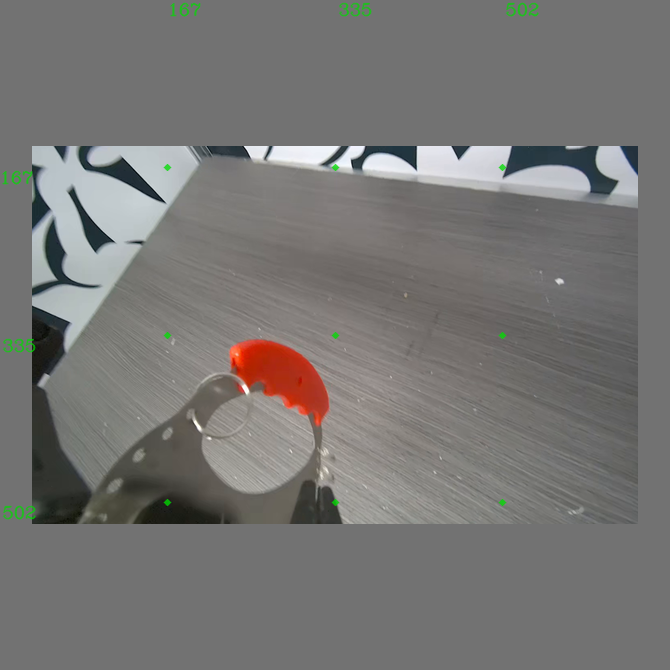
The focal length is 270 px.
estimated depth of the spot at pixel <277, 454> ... 0.319 m
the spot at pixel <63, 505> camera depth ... 0.067 m
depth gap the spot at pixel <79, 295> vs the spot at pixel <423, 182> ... 0.143 m
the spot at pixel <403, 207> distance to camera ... 0.411 m
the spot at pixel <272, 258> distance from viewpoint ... 0.447 m
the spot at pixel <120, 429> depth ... 0.398 m
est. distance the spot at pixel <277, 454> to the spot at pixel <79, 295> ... 0.580 m
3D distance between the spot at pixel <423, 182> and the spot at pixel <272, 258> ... 0.256 m
